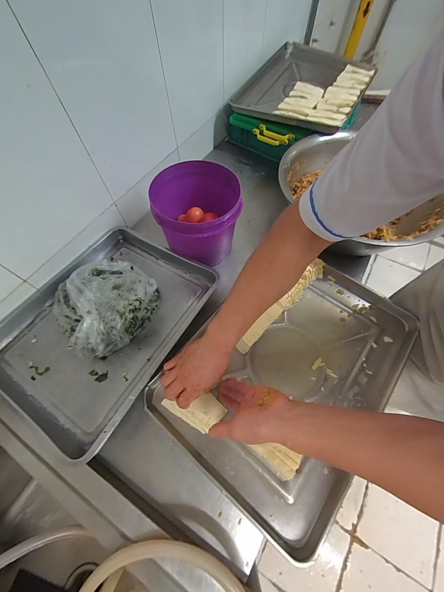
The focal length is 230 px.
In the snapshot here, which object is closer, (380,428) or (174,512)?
(380,428)

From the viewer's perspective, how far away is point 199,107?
1.277 meters

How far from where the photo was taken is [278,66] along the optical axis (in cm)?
99.4

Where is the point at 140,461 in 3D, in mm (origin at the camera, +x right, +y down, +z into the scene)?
(-169, 344, 481)

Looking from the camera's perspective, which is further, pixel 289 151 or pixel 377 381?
pixel 289 151

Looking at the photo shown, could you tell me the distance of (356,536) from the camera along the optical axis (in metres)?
0.959

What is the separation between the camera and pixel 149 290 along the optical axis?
0.589m

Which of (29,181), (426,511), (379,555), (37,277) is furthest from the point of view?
(379,555)

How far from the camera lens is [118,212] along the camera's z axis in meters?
0.688

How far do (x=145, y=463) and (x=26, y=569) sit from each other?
0.458 m

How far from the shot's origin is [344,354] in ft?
1.872

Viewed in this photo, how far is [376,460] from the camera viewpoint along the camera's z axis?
275 millimetres

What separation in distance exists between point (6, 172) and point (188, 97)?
1061 mm

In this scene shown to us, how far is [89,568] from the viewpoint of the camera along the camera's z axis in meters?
0.573

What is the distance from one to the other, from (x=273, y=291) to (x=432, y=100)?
0.275m

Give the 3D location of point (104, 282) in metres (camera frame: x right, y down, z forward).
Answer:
(-0.262, -0.031, 0.516)

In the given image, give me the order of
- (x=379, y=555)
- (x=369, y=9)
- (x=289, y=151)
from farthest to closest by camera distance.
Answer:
1. (x=369, y=9)
2. (x=379, y=555)
3. (x=289, y=151)

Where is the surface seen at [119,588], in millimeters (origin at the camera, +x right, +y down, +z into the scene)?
(-192, 547, 434)

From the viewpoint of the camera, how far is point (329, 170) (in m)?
0.301

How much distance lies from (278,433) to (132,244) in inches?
24.49

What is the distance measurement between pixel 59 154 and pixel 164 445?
0.672m

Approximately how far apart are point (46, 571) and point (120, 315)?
67.4 cm

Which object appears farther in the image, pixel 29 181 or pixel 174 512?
pixel 29 181
